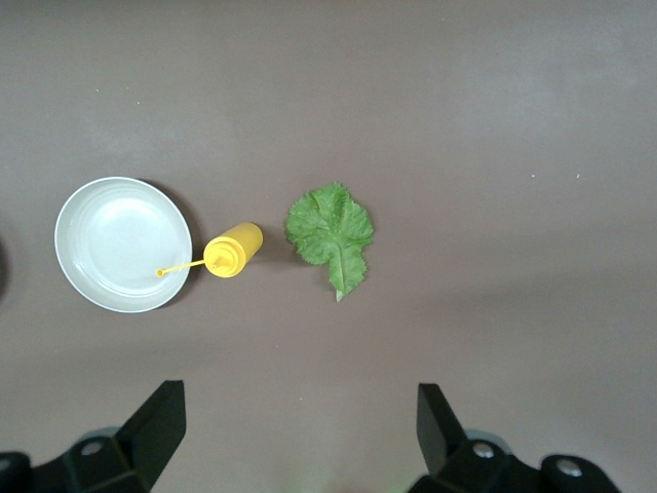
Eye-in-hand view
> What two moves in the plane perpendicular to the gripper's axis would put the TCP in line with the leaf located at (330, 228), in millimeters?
13 to the right, 41 up
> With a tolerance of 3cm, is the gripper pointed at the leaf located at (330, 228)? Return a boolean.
false
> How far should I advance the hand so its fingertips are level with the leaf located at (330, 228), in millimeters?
411
